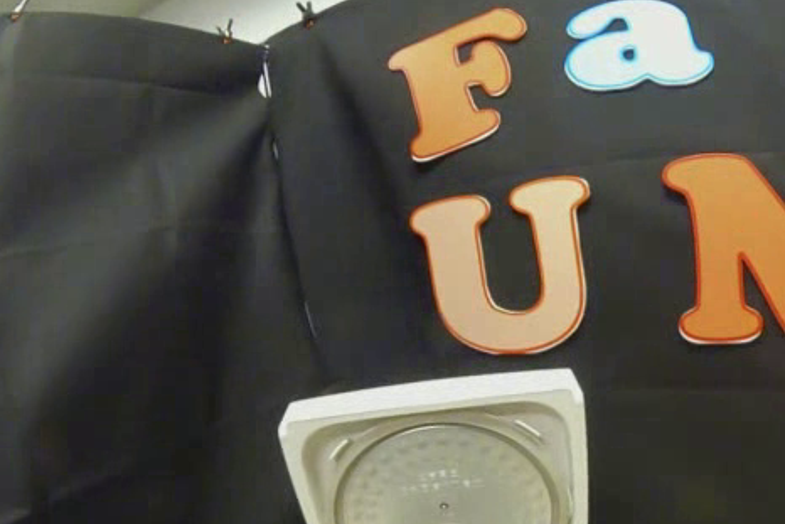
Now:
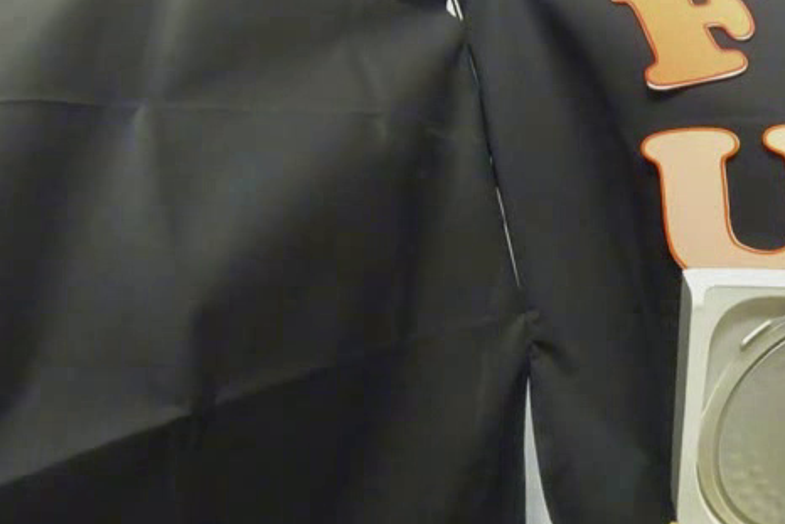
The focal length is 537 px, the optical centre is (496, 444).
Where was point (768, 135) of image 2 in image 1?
[514, 196]
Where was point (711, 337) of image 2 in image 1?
[304, 458]
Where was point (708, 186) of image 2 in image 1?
[466, 253]
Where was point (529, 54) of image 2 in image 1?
[321, 134]
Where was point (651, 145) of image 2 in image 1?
[417, 219]
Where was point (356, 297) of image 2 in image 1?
[157, 398]
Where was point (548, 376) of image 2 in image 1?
hidden
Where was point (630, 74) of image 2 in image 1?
[400, 148]
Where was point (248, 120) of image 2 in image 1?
[54, 259]
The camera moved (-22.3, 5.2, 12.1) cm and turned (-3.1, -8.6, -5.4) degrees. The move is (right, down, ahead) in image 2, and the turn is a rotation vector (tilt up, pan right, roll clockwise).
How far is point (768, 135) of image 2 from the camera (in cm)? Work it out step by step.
Match in image 1: (514, 196)
Lens distortion: too large to triangulate
Depth ~ 61.0 cm
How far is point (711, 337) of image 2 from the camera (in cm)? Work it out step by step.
Match in image 1: (304, 458)
Lens distortion: too large to triangulate
Depth ~ 30.7 cm
